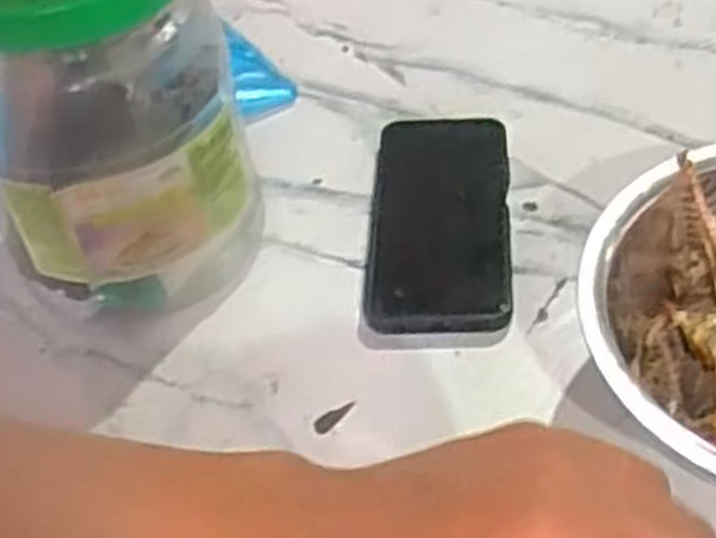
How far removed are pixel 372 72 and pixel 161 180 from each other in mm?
247

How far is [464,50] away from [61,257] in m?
0.330

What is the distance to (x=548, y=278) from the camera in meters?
0.556

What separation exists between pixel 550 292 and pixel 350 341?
0.369 ft

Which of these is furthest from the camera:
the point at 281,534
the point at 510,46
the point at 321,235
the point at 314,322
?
the point at 510,46

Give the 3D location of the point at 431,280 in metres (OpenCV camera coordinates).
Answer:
(0.040, 0.006, 0.550)

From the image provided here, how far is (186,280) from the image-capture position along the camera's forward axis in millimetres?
565

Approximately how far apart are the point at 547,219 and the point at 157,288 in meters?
0.224

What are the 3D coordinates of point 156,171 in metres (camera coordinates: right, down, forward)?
(-0.098, -0.048, 0.500)

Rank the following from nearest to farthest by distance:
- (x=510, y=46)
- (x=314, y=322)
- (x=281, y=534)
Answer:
(x=281, y=534)
(x=314, y=322)
(x=510, y=46)

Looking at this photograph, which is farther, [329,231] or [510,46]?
[510,46]

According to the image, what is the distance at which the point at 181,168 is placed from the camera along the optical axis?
1.669 feet

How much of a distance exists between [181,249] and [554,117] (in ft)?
0.858

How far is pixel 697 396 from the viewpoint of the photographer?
1.509 feet

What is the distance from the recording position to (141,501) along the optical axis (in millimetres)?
268

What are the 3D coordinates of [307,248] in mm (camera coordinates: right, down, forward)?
(-29, -12, 598)

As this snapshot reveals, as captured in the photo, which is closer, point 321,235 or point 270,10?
point 321,235

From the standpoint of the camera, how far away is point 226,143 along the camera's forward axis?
530 mm

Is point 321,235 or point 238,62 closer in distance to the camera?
point 321,235

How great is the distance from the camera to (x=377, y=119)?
0.671 m

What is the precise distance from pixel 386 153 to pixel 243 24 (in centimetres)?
20.0

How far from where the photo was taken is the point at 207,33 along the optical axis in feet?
1.658

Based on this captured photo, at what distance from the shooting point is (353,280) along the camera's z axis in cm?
57.0
